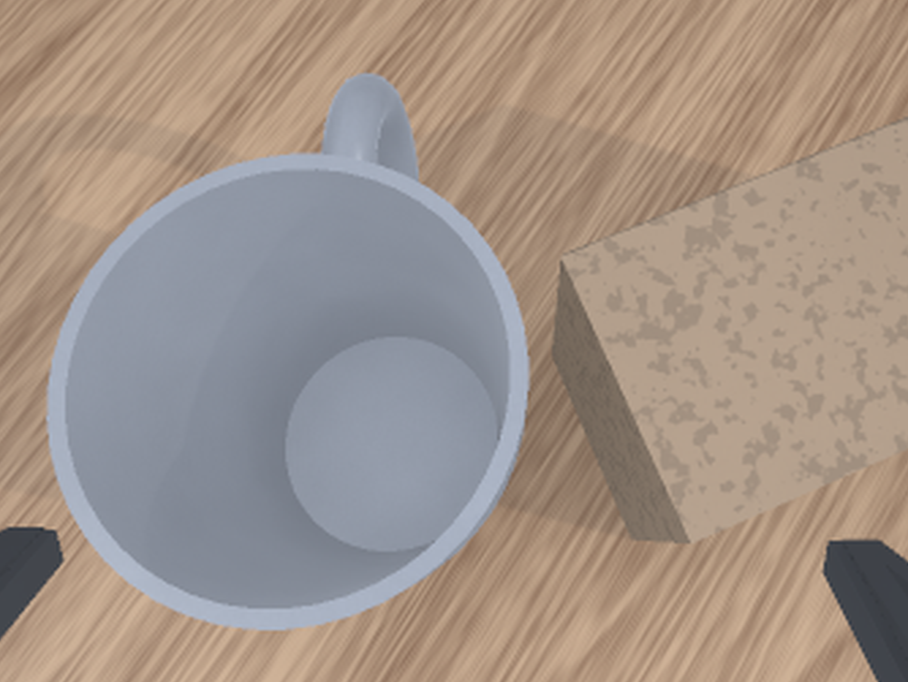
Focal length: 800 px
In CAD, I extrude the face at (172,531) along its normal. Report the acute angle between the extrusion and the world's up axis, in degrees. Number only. 88
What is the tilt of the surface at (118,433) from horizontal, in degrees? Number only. 88
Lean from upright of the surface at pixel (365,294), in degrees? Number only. 5
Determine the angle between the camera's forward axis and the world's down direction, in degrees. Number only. 14
